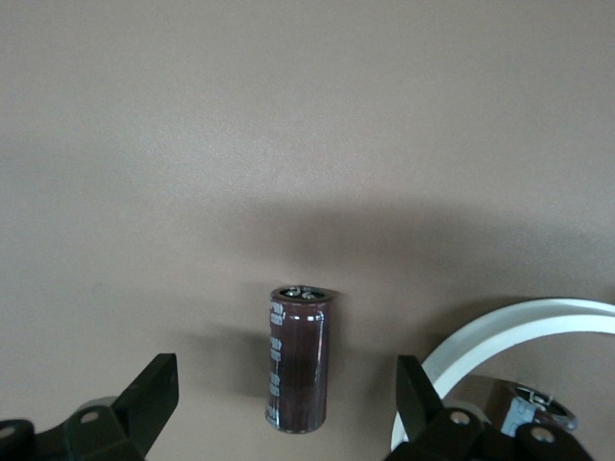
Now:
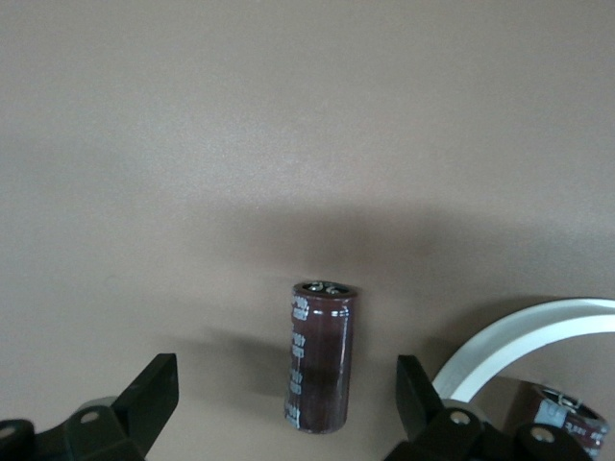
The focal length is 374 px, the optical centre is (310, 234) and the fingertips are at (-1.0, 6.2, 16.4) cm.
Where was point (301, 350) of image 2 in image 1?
[278, 354]
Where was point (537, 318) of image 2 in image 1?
[510, 318]
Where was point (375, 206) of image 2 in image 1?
[363, 202]
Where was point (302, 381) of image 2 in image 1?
[280, 384]
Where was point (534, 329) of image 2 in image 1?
[507, 329]
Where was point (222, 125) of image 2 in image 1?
[215, 123]
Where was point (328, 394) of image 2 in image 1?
[305, 396]
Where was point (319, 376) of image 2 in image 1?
[296, 379]
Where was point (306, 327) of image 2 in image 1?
[282, 331]
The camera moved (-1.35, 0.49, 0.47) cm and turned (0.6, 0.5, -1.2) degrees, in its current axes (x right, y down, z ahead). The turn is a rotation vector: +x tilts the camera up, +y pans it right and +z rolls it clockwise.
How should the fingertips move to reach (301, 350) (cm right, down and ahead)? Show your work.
Same point in image 1: (278, 354)
Lens distortion: small
With the camera's turn undone = (278, 354) rotated by (-0.6, -0.5, 1.2) degrees = (272, 358)
Shift in x = 272 - 301 = -29 px
Pixels from centre = 272 - 310 = -38 px
Depth = (focal length * move right - pixels from centre * move ahead) / shift = (374 * (-1.35) - (-38) * 0.47) / (-29) = (-504.9 - (-17.86)) / (-29) = -487.04 / (-29) = 16.8 cm
Right of the camera = (x - centre x) * depth / focal length = (301 - 310) * 16.8 / 374 = -0.4 cm
Down from the camera = (y - centre y) * depth / focal length = (350 - 234) * 16.8 / 374 = 5.2 cm
From the fingertips = (right, down, depth) - fingertips = (-0.4, 5.2, 16.8) - (-1.0, 6.2, 16.4) = (0.6, -1.0, 0.4) cm
Between the fingers? yes
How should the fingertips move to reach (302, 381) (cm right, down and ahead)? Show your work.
Same point in image 1: (280, 384)
Lens distortion: small
With the camera's turn undone = (280, 384) rotated by (-0.6, -0.5, 1.2) degrees = (273, 388)
Shift in x = 273 - 302 = -29 px
Pixels from centre = 273 - 310 = -37 px
Depth = (focal length * move right - pixels from centre * move ahead) / shift = (374 * (-1.35) - (-37) * 0.47) / (-29) = (-504.9 - (-17.39)) / (-29) = -487.51 / (-29) = 16.8 cm
Right of the camera = (x - centre x) * depth / focal length = (302 - 310) * 16.8 / 374 = -0.4 cm
Down from the camera = (y - centre y) * depth / focal length = (381 - 234) * 16.8 / 374 = 6.6 cm
From the fingertips = (right, down, depth) - fingertips = (-0.4, 6.6, 16.8) - (-1.0, 6.2, 16.4) = (0.6, 0.4, 0.4) cm
Between the fingers? yes
